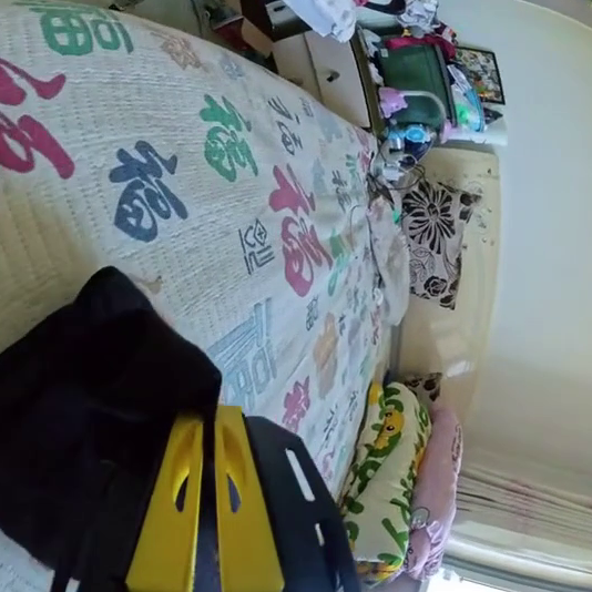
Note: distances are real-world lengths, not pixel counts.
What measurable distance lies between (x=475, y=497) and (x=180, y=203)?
2112 millimetres

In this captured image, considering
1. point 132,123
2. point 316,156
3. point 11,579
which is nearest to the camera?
point 11,579

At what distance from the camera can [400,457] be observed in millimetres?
1183

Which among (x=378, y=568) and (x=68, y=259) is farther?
(x=378, y=568)

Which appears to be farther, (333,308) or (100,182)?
(333,308)

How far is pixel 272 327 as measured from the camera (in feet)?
1.37

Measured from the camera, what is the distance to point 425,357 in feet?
6.05

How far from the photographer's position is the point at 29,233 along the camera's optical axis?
0.463 feet

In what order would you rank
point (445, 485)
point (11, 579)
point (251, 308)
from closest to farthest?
1. point (11, 579)
2. point (251, 308)
3. point (445, 485)

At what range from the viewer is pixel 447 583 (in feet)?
3.83

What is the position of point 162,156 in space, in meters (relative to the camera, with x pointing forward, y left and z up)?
(0.241, 0.101, 0.123)

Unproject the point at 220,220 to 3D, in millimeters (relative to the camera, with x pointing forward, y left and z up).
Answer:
(308, 71, 77)

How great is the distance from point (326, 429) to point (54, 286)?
66.2 centimetres

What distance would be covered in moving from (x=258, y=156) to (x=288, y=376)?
31.3 centimetres

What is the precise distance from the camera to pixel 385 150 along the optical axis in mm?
1264

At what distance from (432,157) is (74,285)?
1.65 m

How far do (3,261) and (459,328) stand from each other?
6.447 ft

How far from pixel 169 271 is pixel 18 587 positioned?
27.3 cm

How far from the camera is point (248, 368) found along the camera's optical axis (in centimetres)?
36.4

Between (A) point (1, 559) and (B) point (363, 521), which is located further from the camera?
(B) point (363, 521)

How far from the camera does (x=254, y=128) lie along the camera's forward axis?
1.258ft

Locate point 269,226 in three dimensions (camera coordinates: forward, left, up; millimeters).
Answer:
(403, 30, 88)

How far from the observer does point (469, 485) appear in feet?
5.23
